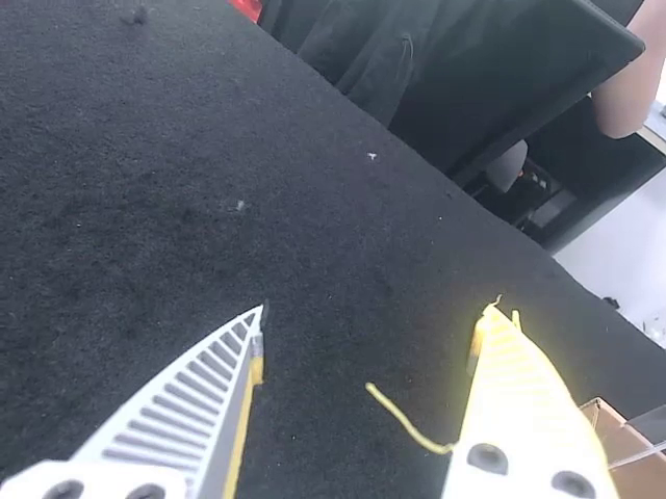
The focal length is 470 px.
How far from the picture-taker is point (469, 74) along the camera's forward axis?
0.58 meters

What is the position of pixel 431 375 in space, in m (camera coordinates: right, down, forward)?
(0.060, 0.072, 0.258)

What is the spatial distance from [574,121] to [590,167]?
0.536 ft

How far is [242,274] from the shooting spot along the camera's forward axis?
0.24m

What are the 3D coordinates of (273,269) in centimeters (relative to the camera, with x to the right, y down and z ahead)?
(-2.6, 1.4, 25.4)

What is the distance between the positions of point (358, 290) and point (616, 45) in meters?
0.45

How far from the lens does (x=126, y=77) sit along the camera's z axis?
301mm

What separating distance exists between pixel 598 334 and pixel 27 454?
37.8cm

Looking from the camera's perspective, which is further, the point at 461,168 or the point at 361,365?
the point at 461,168

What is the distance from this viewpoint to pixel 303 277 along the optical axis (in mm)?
261

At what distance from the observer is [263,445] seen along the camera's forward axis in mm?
191

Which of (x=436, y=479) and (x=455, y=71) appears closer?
(x=436, y=479)

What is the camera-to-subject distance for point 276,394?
0.21 metres

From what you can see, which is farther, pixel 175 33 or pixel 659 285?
pixel 659 285

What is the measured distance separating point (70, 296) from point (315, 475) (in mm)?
123

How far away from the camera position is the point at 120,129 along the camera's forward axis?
268mm

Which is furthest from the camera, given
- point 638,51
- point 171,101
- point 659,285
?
point 659,285

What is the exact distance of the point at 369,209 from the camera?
0.33m

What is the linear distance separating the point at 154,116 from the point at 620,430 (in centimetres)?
29.5

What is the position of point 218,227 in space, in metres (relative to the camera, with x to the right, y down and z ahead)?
(-0.056, -0.009, 0.255)

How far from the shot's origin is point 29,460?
15.1 cm

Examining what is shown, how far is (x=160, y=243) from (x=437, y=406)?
0.536 ft

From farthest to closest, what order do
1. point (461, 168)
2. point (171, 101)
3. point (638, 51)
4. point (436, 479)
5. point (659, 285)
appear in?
point (659, 285)
point (461, 168)
point (638, 51)
point (171, 101)
point (436, 479)
